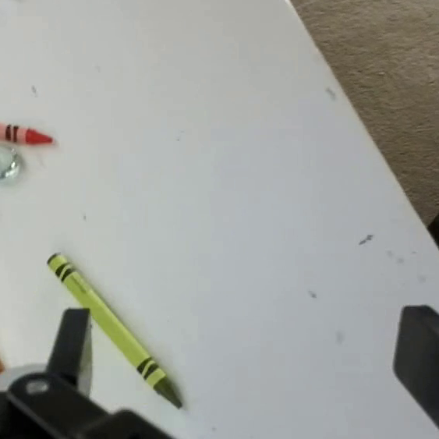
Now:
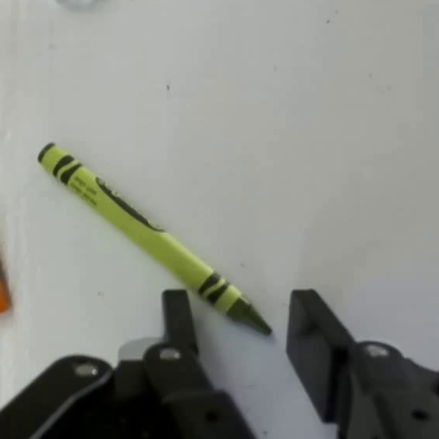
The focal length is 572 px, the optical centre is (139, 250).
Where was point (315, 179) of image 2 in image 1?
[199, 248]
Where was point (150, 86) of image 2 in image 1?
[72, 220]
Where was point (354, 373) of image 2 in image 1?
on the gripper
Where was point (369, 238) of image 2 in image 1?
[246, 276]
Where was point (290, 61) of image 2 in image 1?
[161, 175]
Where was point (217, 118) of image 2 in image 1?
[123, 228]
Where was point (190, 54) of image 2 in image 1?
[93, 191]
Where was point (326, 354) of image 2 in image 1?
on the gripper
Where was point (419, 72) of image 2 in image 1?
[247, 155]
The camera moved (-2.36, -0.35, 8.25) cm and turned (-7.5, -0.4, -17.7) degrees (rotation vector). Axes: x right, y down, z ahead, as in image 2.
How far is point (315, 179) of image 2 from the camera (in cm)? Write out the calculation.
In image 1: (199, 248)
Lens distortion: small
Corrected for the turn = (199, 248) rotated by (7.5, 0.4, 17.7) degrees = (213, 193)
Shift in x = 213 - 315 = -102 px
Pixels from centre = 213 - 139 = 74 px
Depth = (focal length * move right - pixels from centre * move ahead) / shift = (572 * (-2.36) - 74 * 8.25) / (-102) = (-1349.92 - 610.5) / (-102) = -1960.42 / (-102) = 19.2 cm
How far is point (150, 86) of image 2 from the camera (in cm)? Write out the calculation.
In image 1: (72, 220)
Lens distortion: small
Corrected for the turn = (72, 220) rotated by (7.5, 0.4, 17.7) degrees = (99, 126)
Shift in x = 99 - 150 = -51 px
Pixels from centre = 99 - 139 = -40 px
Depth = (focal length * move right - pixels from centre * move ahead) / shift = (572 * (-2.36) - (-40) * 8.25) / (-51) = (-1349.92 - (-330)) / (-51) = -1019.92 / (-51) = 20.0 cm
